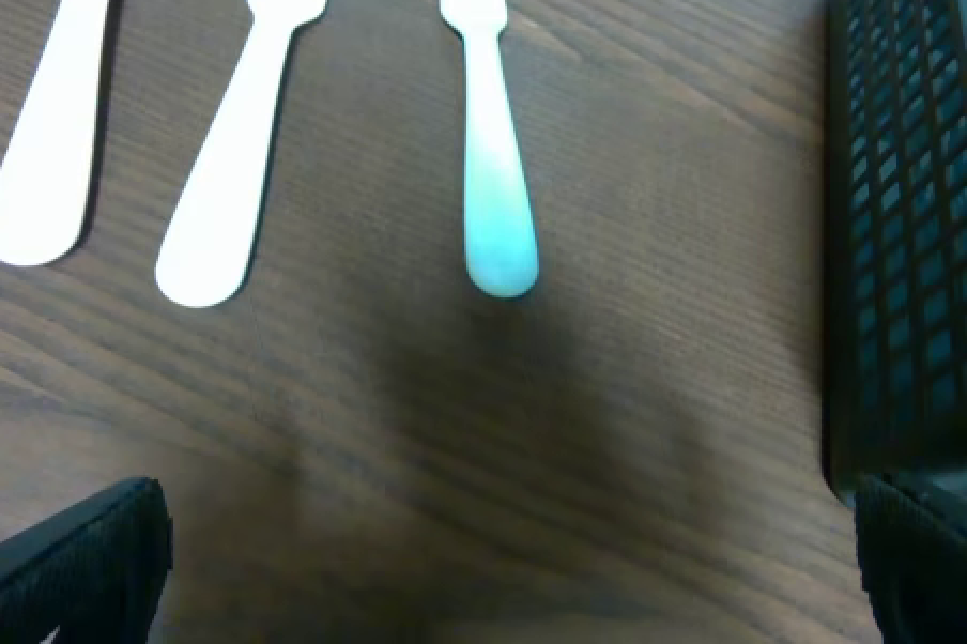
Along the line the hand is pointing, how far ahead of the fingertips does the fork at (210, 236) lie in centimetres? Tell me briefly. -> Around 10.8cm forward.
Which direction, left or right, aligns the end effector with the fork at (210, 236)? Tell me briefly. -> I'm going with left.
